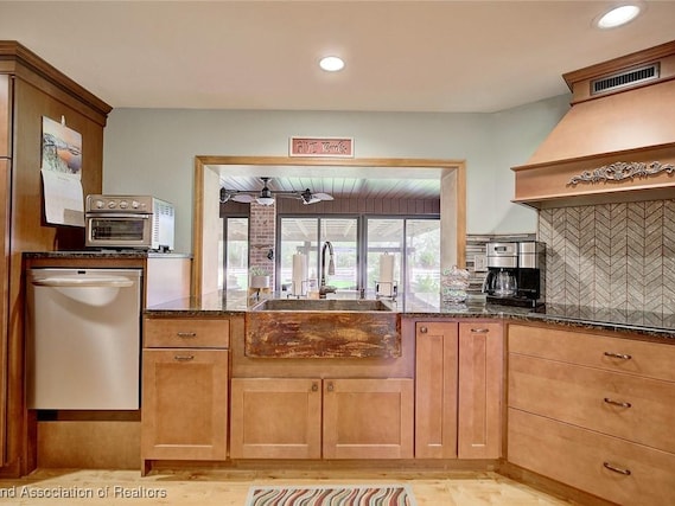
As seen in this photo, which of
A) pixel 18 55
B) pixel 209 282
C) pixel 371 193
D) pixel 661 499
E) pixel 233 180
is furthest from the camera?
pixel 371 193

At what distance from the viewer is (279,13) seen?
164 centimetres

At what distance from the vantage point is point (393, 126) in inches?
106

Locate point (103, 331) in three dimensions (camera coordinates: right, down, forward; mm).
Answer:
(-1259, 421, 1961)

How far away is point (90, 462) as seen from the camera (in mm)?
2024

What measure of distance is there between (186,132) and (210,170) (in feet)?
1.01

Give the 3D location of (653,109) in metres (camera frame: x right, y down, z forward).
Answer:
(1.54, -0.70, 1.84)

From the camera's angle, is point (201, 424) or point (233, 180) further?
point (233, 180)

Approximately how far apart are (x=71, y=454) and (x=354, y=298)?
1.87 metres

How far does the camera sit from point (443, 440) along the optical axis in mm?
1983

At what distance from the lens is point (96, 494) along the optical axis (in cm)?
183

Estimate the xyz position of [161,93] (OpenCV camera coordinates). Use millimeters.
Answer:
(-1152, -1049, 2395)

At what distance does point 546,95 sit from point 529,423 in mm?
2011

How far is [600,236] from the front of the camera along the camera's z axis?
2.28 m

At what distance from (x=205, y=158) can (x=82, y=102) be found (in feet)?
2.68

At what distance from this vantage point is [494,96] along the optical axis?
2454 millimetres

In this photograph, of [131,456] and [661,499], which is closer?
[661,499]

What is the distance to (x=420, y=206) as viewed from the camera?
667cm

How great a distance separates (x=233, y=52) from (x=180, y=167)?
3.41 feet

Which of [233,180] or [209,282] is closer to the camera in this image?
[209,282]

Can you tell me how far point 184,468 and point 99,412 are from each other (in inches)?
22.4

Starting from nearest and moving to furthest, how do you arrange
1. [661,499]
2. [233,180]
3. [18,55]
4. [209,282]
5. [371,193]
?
[661,499]
[18,55]
[209,282]
[233,180]
[371,193]

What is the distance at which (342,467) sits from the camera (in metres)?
2.02
